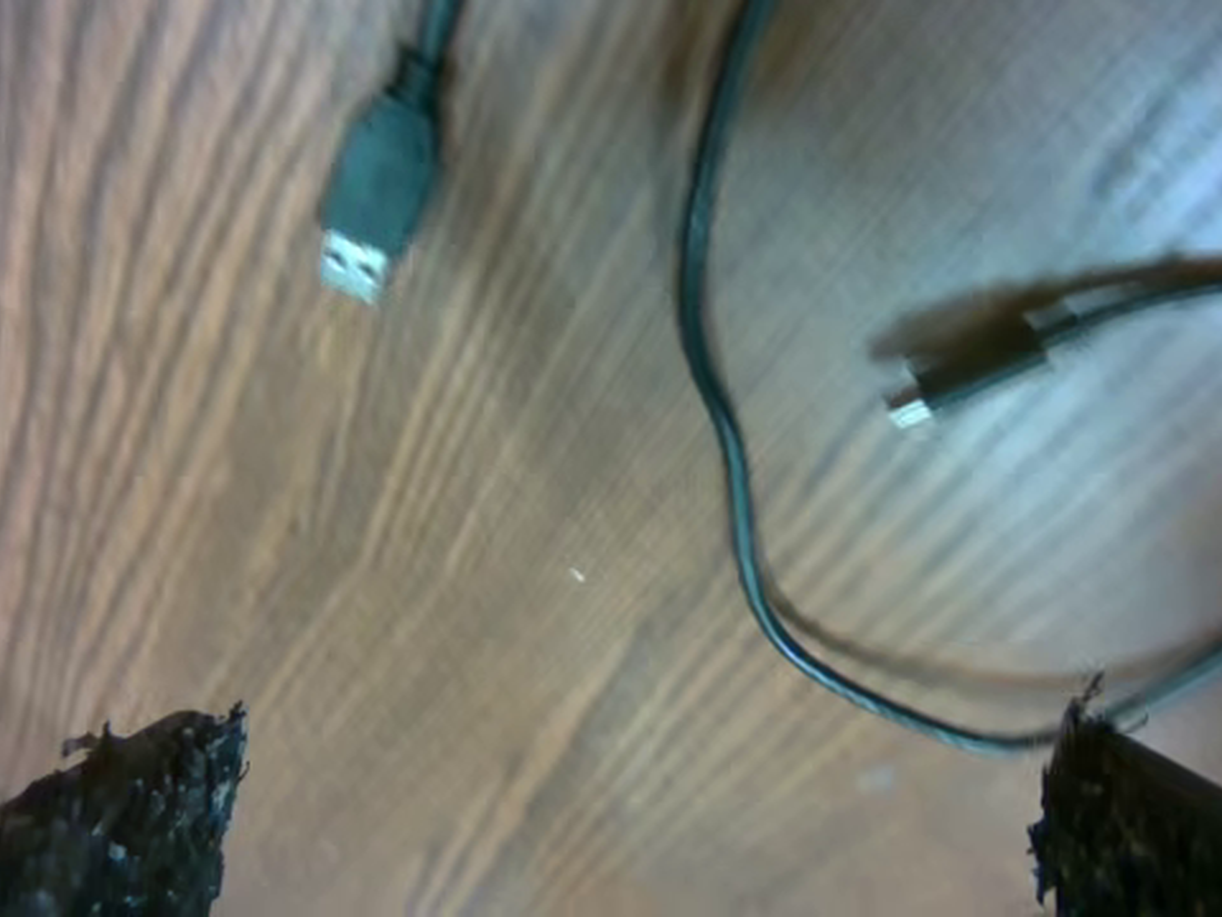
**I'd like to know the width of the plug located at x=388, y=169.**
0.7 inches.

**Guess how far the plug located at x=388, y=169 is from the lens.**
5.6 inches.

